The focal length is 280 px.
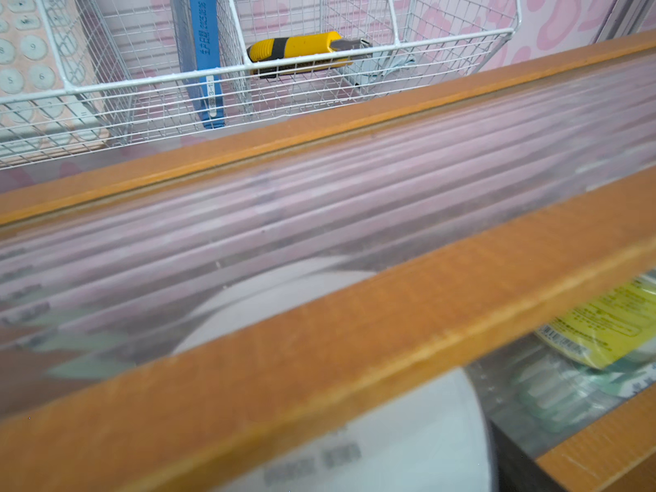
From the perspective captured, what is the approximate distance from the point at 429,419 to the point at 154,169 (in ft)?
0.361

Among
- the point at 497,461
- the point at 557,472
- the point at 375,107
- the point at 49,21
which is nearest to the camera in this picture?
the point at 497,461

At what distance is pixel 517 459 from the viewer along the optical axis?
0.067 metres

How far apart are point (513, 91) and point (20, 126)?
0.272 metres

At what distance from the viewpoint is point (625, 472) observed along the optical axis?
138 millimetres

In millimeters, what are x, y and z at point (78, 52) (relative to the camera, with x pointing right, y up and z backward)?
(-171, 125, -180)

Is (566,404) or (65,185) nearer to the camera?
(65,185)

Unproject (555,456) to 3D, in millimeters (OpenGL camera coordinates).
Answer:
(114, -99, -145)

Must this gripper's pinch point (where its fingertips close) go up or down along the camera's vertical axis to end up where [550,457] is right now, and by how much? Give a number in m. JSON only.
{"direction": "down", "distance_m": 0.050}

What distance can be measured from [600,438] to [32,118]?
0.361 meters

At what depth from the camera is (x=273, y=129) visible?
11.1 centimetres

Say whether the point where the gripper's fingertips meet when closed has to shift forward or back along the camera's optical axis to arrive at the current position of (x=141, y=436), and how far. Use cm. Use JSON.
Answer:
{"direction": "back", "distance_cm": 5.5}

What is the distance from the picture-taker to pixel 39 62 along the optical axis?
17.0 centimetres

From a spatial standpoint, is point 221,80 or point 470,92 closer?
point 470,92

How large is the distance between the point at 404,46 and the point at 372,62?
0.031 meters

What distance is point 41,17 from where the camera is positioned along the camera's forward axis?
16.1cm

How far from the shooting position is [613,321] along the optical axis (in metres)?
0.157

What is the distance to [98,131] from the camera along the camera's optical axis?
181 mm

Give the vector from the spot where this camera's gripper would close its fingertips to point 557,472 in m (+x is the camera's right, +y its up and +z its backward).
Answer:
(0.116, -0.053, -0.044)

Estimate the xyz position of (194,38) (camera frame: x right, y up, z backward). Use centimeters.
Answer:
(-8.8, 12.8, -17.6)

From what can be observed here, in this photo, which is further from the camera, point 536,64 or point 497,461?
point 536,64

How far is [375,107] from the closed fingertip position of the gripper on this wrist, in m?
0.111

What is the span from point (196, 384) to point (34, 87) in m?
0.243

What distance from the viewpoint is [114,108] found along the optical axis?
7.21 inches

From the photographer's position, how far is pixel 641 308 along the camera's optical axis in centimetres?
15.0

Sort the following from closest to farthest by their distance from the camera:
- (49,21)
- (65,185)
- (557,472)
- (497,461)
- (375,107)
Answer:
(497,461), (65,185), (375,107), (557,472), (49,21)

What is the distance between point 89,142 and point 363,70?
21.3 centimetres
